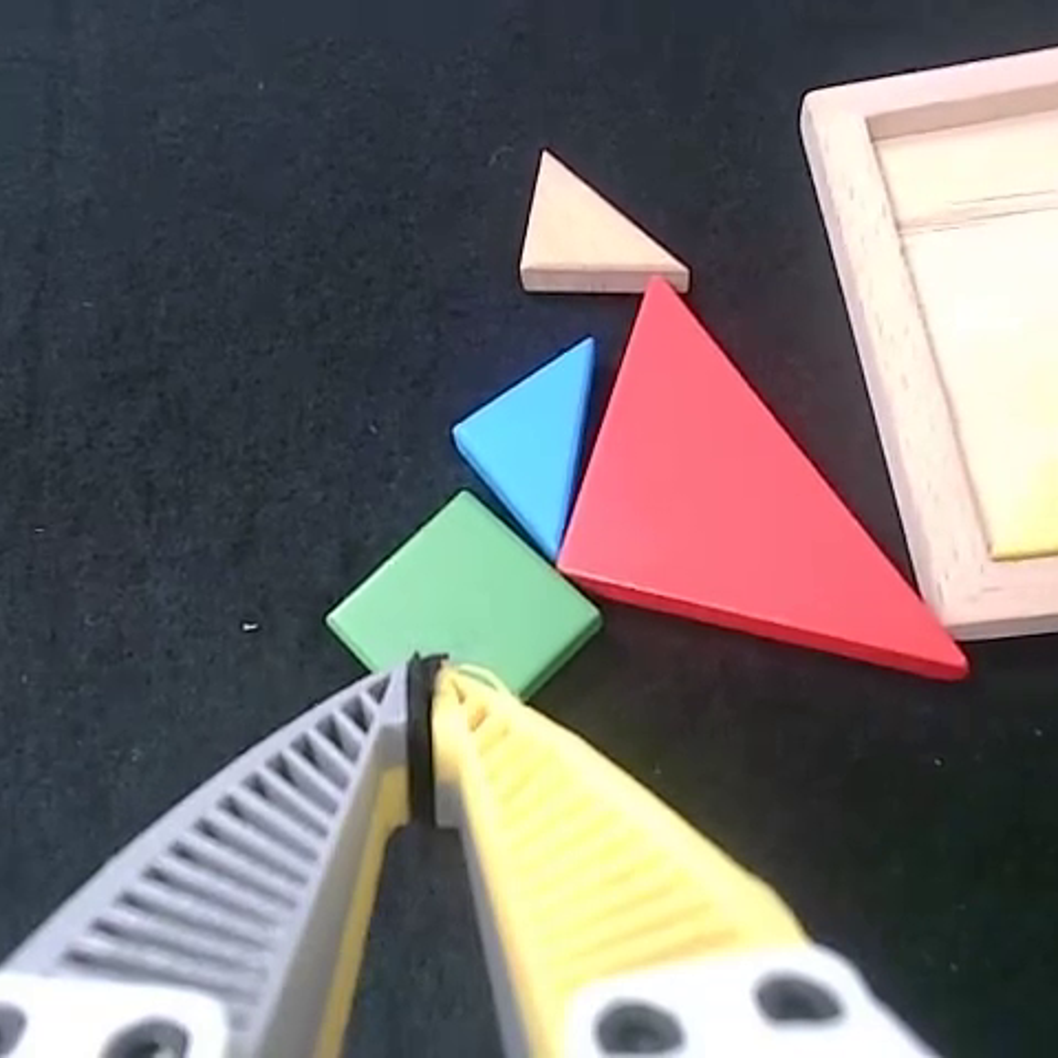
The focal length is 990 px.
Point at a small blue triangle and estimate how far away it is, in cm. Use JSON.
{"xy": [521, 441], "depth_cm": 17.9}
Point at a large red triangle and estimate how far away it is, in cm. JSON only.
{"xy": [706, 519], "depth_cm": 16.7}
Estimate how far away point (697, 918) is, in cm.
8.7
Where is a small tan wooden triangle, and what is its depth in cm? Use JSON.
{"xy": [585, 247], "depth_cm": 19.7}
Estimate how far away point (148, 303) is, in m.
0.22
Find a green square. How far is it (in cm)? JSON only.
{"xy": [466, 594], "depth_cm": 16.9}
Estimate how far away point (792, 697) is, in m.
0.16
